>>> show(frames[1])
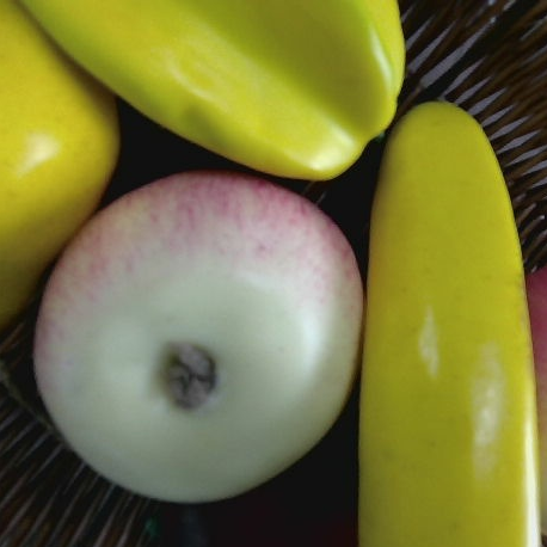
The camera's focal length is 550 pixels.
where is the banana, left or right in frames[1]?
Right
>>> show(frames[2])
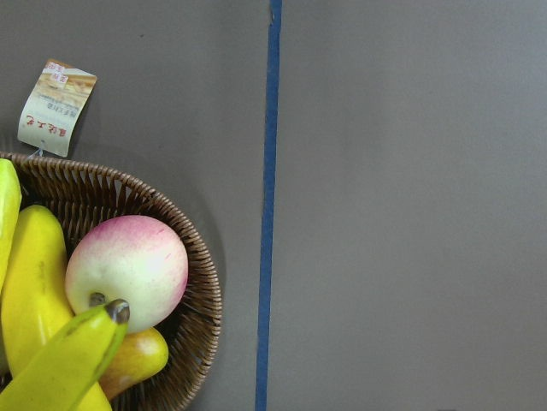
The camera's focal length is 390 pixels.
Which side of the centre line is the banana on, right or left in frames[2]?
Left
